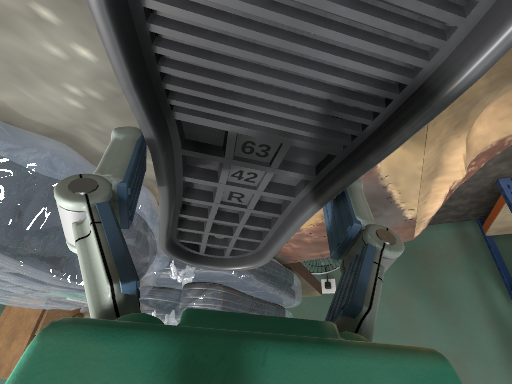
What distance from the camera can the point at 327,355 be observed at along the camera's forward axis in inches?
1.70

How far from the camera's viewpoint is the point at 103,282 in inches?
2.45

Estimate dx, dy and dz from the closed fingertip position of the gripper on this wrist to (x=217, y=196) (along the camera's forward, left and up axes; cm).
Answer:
(1.3, 1.4, -1.0)

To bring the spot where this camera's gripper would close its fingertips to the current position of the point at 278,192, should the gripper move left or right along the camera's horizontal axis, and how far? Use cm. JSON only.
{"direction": "right", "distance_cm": 1.8}

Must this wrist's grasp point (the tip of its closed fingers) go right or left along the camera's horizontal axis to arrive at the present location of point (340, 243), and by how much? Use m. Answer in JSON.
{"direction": "right", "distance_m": 0.041}

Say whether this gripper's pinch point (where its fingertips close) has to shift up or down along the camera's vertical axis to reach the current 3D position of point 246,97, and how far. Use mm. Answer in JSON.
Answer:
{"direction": "up", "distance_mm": 26}

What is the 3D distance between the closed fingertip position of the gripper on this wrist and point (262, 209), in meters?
0.031

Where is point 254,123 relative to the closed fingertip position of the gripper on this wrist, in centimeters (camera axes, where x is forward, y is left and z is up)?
(-2.9, -0.6, 1.9)

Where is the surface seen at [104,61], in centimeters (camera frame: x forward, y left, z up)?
(17.1, 10.0, 8.6)

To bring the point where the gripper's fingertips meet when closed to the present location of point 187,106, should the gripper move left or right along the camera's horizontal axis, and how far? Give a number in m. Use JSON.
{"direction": "left", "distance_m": 0.018}

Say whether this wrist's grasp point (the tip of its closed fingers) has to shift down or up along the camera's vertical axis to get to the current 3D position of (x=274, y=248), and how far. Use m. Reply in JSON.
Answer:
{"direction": "down", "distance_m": 0.044}

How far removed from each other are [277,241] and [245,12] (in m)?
0.125

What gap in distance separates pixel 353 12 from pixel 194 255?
18.6cm

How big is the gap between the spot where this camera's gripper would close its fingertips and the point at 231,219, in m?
0.045

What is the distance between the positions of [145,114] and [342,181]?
0.260 feet

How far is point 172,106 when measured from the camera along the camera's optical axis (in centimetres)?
9.5

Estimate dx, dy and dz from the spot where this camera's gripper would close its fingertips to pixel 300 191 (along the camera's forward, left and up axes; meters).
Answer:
(0.006, -0.029, -0.007)

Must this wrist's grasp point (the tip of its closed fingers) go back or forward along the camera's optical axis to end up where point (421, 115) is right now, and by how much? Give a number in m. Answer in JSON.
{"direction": "back", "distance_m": 0.046}

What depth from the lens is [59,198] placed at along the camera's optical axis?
0.241ft

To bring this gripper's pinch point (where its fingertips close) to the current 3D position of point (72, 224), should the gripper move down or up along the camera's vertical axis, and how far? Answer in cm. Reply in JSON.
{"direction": "down", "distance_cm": 1.7}
